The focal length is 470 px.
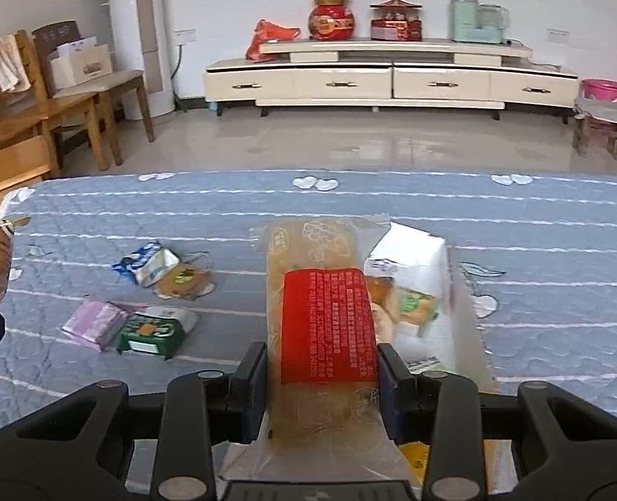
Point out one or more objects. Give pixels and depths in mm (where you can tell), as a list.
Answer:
- round brown packet [185,283]: 465 mm
- blue quilted tablecloth [599,321]: 376 mm
- purple packet [94,324]: 401 mm
- blue-white packet [148,264]: 482 mm
- green packet [157,330]: 390 mm
- white open box [430,252]

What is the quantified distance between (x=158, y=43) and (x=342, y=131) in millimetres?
1385

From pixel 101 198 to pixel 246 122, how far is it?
7.020 feet

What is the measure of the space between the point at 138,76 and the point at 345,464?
2540 millimetres

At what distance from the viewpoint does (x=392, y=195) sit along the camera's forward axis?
0.627 m

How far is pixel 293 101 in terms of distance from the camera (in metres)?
2.704

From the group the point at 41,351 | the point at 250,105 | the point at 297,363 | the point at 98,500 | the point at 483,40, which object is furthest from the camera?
the point at 250,105

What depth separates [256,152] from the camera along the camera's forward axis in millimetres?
2265

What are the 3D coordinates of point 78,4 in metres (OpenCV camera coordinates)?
(-1.436, -1.497, 2.336)

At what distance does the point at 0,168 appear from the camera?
111.4 cm

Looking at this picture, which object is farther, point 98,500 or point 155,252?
point 155,252

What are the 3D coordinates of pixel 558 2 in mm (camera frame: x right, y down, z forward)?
(1474, -1490, 2216)

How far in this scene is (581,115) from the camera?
6.356 feet

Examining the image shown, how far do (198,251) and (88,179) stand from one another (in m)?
0.384

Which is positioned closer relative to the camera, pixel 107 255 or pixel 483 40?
pixel 107 255

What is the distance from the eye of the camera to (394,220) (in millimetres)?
567

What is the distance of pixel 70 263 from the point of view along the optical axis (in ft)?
1.776

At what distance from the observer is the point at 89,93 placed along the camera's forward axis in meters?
1.953
